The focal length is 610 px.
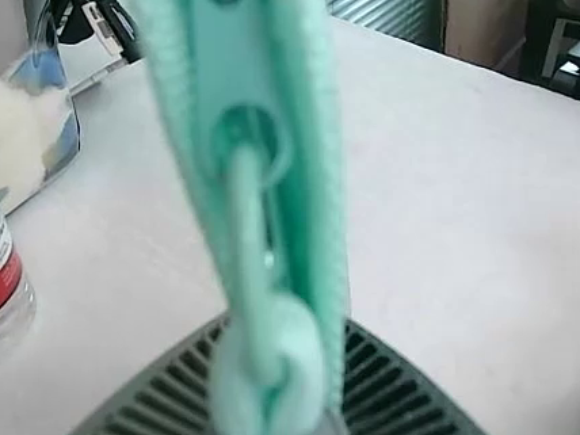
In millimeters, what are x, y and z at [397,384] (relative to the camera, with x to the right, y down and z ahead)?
(18, 28, 103)

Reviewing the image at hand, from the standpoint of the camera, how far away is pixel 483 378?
0.297m

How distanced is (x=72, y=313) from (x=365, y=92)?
0.276m

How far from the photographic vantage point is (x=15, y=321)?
294 mm

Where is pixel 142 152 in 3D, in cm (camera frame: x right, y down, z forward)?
(-10.0, -4.4, 41.7)

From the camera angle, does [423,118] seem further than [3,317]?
Yes

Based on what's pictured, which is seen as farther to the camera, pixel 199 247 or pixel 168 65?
pixel 199 247

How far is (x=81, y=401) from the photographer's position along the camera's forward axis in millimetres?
286

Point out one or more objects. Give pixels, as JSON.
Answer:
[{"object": "mint pouch", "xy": [304, 67]}]

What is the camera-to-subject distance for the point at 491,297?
33.3 centimetres

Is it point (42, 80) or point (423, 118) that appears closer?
point (42, 80)

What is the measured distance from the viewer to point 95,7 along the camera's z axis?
0.368m

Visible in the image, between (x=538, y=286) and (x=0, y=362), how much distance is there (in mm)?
280

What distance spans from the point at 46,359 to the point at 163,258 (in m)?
0.079

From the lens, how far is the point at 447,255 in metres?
0.355

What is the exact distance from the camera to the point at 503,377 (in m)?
0.298

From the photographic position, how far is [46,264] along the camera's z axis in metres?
0.344

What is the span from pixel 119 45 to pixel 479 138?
25.5 centimetres
